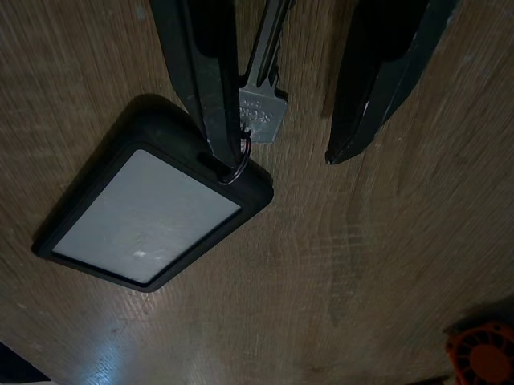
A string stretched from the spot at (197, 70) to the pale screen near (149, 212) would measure 8.8 cm.
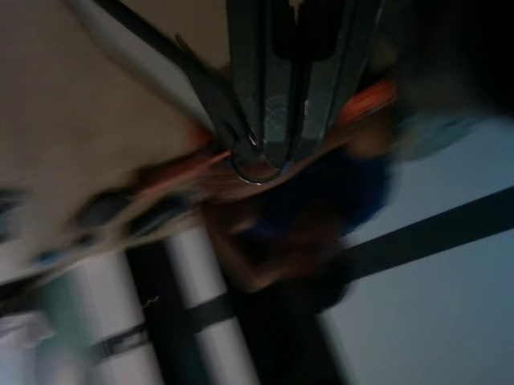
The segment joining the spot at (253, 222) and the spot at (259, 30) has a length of 92.9 cm.
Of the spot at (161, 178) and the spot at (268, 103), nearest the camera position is the spot at (268, 103).
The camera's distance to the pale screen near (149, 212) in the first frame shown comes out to 14.0 cm.
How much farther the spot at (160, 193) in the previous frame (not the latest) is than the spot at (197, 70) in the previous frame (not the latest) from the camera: 6.6 cm.
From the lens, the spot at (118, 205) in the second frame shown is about 61.7 cm away.
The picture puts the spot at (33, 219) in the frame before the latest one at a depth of 14.3 cm.
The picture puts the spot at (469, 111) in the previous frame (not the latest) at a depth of 12.5 cm.
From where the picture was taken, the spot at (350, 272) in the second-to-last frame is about 19.9 cm away.
